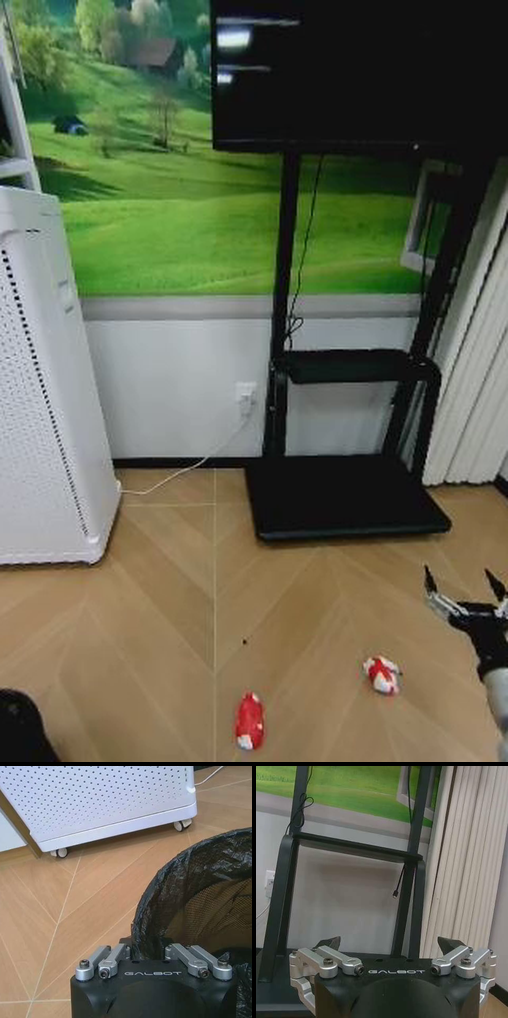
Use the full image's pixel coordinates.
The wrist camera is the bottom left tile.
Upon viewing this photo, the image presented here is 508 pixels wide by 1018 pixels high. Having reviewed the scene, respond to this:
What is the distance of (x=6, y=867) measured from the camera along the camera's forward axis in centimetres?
88.1

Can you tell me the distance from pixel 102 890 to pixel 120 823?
0.224 meters

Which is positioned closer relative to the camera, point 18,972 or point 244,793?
point 18,972

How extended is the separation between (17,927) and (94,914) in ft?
0.791

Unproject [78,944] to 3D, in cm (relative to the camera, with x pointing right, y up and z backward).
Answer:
(-11.8, -13.0, -51.3)

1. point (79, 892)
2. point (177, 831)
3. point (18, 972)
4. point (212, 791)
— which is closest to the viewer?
point (18, 972)

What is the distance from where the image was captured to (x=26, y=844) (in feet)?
2.608

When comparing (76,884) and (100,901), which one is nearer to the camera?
(100,901)

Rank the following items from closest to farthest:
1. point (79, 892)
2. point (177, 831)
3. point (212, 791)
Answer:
point (79, 892) < point (177, 831) < point (212, 791)

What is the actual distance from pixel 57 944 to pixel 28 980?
101 mm

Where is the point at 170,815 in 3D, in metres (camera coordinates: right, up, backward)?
(0.135, 0.235, -0.633)

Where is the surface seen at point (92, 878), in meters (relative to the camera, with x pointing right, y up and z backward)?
(-0.106, 0.042, -0.669)

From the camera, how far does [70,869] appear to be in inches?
29.01

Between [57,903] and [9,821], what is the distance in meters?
0.346

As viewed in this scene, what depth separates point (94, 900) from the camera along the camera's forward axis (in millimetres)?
600

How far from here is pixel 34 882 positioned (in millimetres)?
744

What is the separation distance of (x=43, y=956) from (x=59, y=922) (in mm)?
100

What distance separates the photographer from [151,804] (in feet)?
1.999

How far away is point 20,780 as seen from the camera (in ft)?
1.917

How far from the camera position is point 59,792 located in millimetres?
601

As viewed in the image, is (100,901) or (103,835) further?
(103,835)

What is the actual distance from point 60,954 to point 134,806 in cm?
46.0

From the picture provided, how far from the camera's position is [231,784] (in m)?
0.816
